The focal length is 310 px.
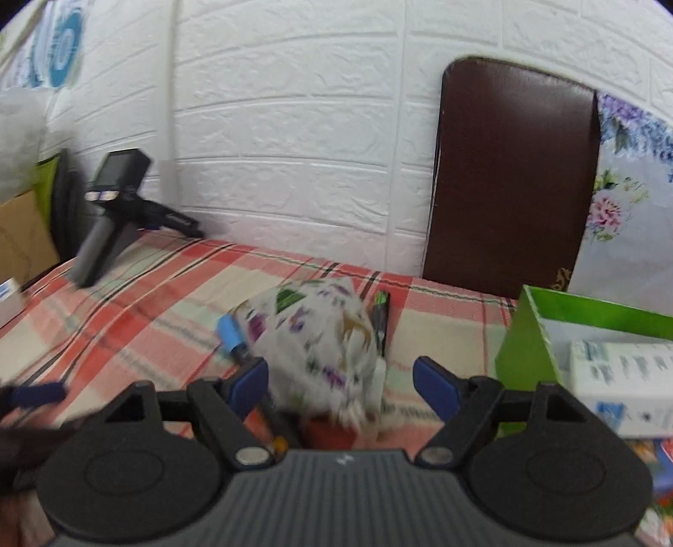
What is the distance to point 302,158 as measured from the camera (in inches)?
13.27

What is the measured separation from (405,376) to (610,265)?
267 millimetres

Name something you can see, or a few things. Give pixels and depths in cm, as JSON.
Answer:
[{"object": "printed pouch", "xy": [313, 341], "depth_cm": 16.1}, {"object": "green box", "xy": [526, 358], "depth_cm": 15.6}]

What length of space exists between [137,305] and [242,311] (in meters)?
0.124

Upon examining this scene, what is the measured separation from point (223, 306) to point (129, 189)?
196mm

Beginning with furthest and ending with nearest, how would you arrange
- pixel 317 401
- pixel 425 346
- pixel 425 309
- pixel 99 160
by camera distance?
1. pixel 99 160
2. pixel 425 309
3. pixel 425 346
4. pixel 317 401

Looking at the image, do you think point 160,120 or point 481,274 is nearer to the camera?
point 481,274

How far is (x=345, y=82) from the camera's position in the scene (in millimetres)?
280

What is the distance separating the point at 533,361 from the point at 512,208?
0.186 m

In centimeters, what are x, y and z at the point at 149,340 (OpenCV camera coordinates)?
(-15.9, 4.1, 21.8)

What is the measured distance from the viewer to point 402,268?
0.362 metres

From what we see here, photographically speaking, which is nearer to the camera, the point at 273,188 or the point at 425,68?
the point at 425,68

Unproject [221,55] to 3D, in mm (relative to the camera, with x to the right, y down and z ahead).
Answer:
(-157, -298, 292)

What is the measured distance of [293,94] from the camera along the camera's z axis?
30.1cm

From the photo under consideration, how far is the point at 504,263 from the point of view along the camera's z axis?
0.986 ft

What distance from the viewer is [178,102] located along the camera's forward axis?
0.338 meters

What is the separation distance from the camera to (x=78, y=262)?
0.273m

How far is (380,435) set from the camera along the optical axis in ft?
0.542
